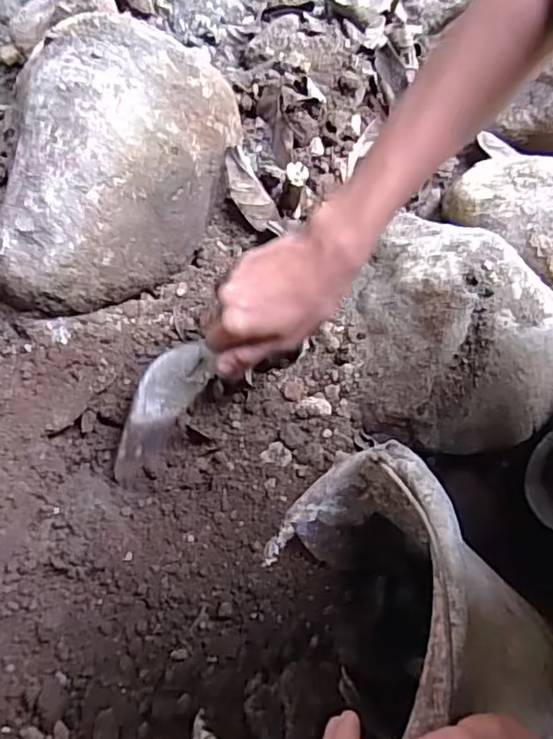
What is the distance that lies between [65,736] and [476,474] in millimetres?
396

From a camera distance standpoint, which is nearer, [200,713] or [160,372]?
[200,713]

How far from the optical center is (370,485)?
429 mm

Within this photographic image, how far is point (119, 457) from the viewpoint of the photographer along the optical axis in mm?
544

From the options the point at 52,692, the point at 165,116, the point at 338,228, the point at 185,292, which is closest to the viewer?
the point at 338,228

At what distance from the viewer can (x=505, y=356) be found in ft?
1.614

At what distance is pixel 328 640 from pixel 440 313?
0.879ft

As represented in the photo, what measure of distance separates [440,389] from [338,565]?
0.540 feet

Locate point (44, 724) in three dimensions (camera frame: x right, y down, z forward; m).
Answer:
(-0.165, 0.252, 0.441)

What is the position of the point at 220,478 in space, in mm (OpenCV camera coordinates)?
(-47, 91, 508)

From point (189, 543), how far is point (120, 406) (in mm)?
150

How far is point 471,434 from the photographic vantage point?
50.5 cm

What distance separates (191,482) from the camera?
521 millimetres

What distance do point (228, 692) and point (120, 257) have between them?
35.4 centimetres

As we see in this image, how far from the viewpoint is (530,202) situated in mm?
556

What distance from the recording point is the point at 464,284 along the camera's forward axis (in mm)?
488

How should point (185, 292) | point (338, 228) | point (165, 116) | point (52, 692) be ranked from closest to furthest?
1. point (338, 228)
2. point (52, 692)
3. point (165, 116)
4. point (185, 292)

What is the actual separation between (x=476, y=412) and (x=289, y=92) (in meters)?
0.388

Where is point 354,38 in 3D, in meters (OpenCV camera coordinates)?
(0.093, -0.390, 0.673)

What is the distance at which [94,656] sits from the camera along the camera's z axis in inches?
18.43

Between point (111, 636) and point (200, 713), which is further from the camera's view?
point (111, 636)

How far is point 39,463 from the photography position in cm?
53.3
